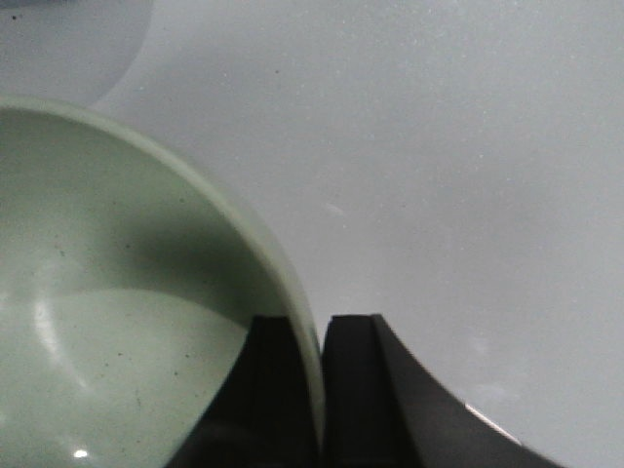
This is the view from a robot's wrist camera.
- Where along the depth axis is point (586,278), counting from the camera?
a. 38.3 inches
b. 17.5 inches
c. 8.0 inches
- c
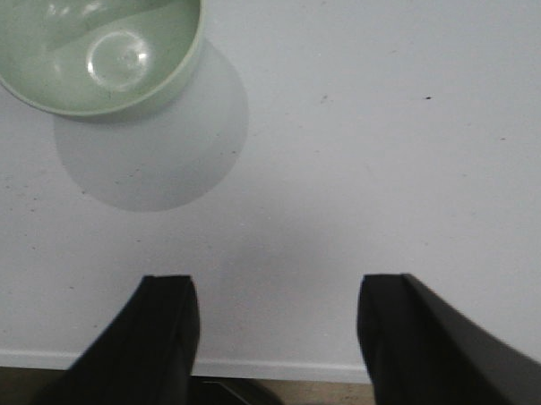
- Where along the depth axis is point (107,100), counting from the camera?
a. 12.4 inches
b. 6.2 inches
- a
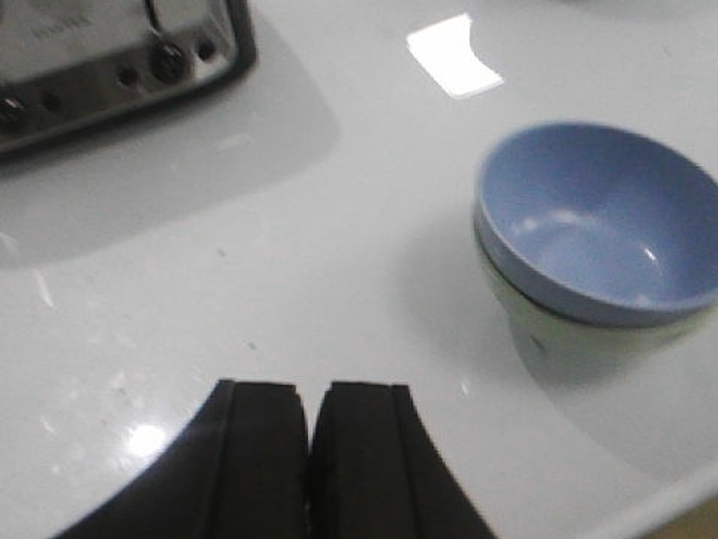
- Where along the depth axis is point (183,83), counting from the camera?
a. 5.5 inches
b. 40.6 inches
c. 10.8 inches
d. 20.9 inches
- d
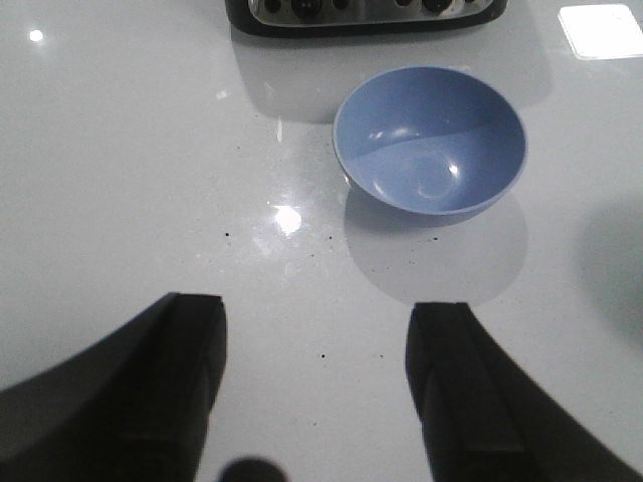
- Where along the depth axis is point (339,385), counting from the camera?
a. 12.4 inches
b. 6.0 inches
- a
